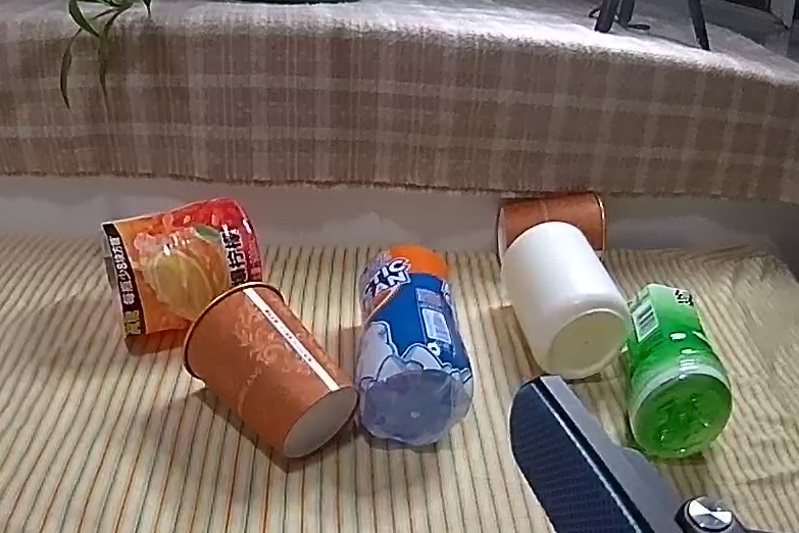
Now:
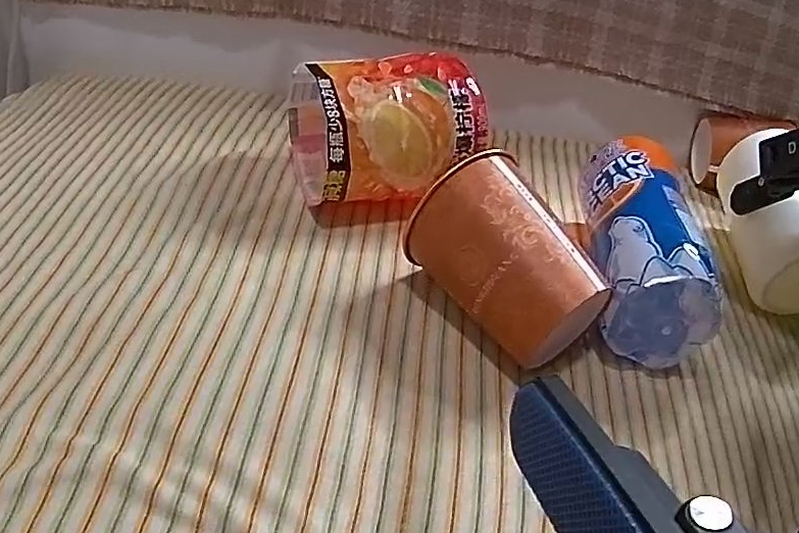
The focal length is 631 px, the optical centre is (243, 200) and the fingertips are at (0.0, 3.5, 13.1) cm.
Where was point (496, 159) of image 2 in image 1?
[248, 291]
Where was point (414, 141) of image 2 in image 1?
[193, 280]
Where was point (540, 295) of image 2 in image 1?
[280, 400]
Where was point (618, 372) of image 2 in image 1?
[386, 451]
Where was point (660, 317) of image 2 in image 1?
[406, 403]
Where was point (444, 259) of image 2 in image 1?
[211, 377]
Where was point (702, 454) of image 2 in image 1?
[465, 511]
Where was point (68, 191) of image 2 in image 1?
out of view
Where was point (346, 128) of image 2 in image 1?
[133, 276]
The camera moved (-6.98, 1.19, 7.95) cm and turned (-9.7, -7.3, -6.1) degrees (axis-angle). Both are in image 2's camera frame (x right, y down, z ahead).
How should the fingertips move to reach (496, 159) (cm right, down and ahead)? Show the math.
Same point in image 1: (248, 291)
Lens distortion: too large to triangulate
Depth ≈ 27.2 cm
Right of the camera ≈ 11.6 cm
Down from the camera ≈ -1.9 cm
From the fingertips = (right, down, depth) - fingertips = (11.6, -1.9, 27.2) - (0.0, 3.5, 13.1) = (11.6, -5.4, 14.1) cm
Between the fingers? no
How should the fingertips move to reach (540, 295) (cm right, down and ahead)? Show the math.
Same point in image 1: (280, 400)
Lens distortion: too large to triangulate
Depth ≈ 23.2 cm
Right of the camera ≈ 12.0 cm
Down from the camera ≈ 3.8 cm
From the fingertips = (right, down, depth) - fingertips = (12.0, 3.8, 23.2) - (0.0, 3.5, 13.1) = (12.0, 0.3, 10.1) cm
Between the fingers? no
